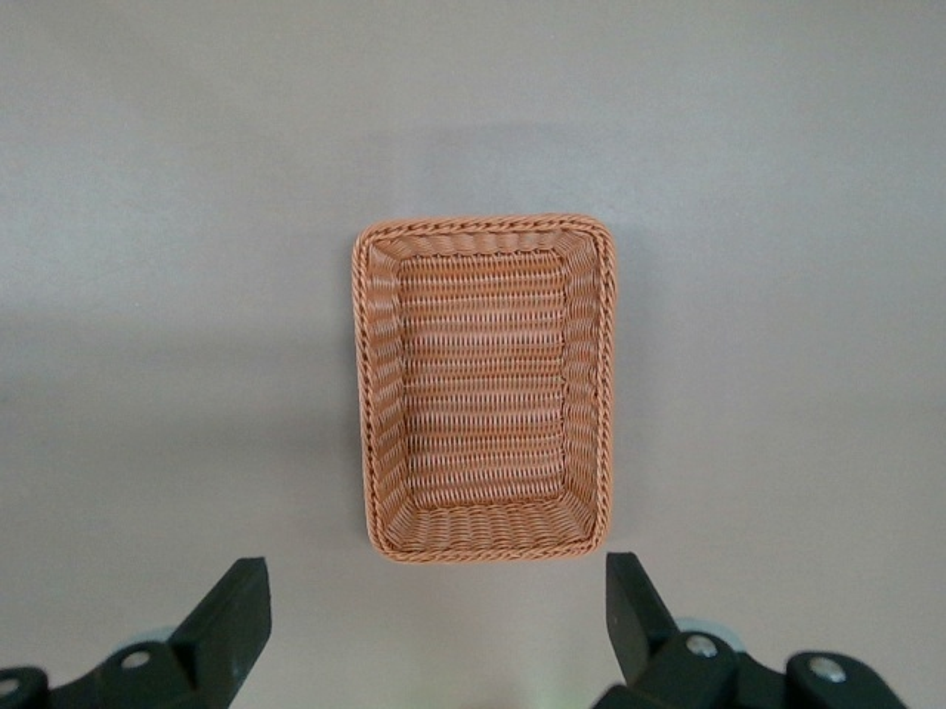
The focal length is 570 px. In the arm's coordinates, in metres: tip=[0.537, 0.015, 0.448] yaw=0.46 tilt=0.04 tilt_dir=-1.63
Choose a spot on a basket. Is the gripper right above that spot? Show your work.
Basket: pixel (484, 313)
Where the gripper would land: (471, 348)
Error right in the image ≈ 0.014 m
Error up in the image ≈ 0.037 m
Image right, in the arm's axes = (cos(yaw), sin(yaw)) = (cos(0.46), sin(0.46)) = (0.896, 0.444)
Image up, in the arm's axes = (-sin(yaw), cos(yaw)) = (-0.444, 0.896)
Move = error right × image right + error up × image up = 0.014 × (0.896, 0.444) + 0.037 × (-0.444, 0.896) = (-0.004, 0.039) m
New position = tip + move = (0.537, 0.015) + (-0.004, 0.039) = (0.533, 0.054) m
Length of the move = √((-0.004)² + 0.039²) = 0.039 m
Lined up (within 0.02 m)? 0.039 ≥ 0.02, so no
